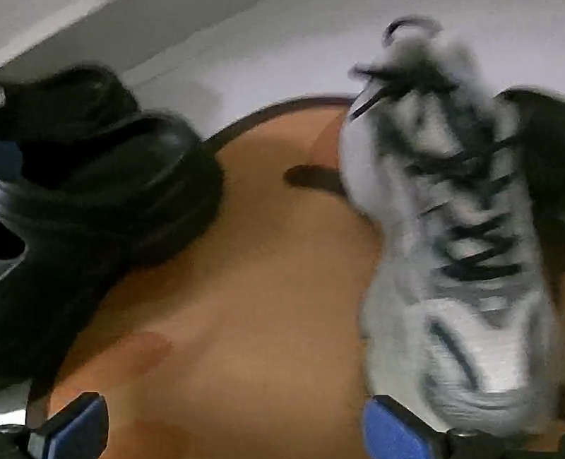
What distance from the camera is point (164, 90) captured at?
46.1 centimetres

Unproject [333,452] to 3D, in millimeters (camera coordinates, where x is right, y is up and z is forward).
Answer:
(31, -124, 273)

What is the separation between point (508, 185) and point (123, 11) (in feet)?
1.21

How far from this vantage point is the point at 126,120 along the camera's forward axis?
35.5cm

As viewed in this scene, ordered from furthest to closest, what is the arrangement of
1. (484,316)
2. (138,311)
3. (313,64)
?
(313,64), (138,311), (484,316)

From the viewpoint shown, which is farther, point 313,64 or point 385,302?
point 313,64

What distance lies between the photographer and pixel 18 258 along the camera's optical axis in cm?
27.8

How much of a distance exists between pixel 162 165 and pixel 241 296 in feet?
0.33

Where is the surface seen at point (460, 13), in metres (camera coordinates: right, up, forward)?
(0.194, 0.235, 0.506)

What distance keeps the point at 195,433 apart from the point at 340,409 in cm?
8.6

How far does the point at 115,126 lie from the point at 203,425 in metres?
0.21

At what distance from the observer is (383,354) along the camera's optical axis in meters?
0.28

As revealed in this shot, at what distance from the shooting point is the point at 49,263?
285mm

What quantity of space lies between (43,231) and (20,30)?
0.23 meters

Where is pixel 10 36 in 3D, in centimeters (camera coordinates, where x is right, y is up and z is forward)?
(-23.4, 17.6, 39.2)

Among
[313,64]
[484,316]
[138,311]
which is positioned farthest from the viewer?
[313,64]

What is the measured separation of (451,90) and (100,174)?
22.2cm

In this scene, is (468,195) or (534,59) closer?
(468,195)

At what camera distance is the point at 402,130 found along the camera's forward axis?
0.819 feet

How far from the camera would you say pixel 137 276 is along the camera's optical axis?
34.9 centimetres

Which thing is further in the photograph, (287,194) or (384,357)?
(287,194)

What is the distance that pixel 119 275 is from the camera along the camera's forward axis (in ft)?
1.14

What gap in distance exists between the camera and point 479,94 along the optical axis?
0.27 m
